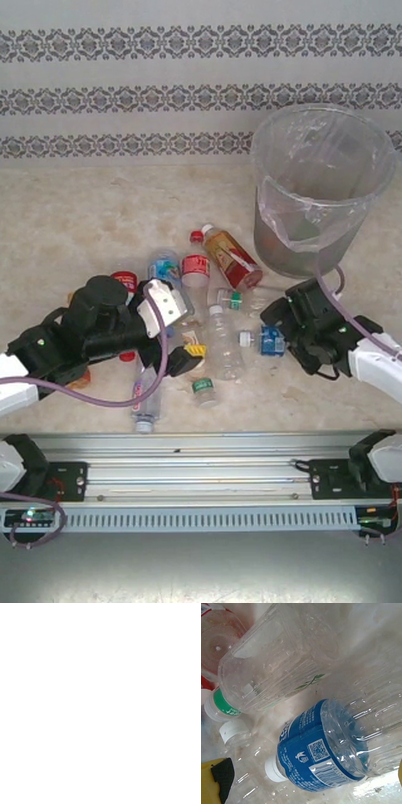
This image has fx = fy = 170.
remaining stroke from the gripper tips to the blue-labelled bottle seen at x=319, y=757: 1.2 centimeters
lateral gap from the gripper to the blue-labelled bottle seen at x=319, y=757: 0.2 centimeters right
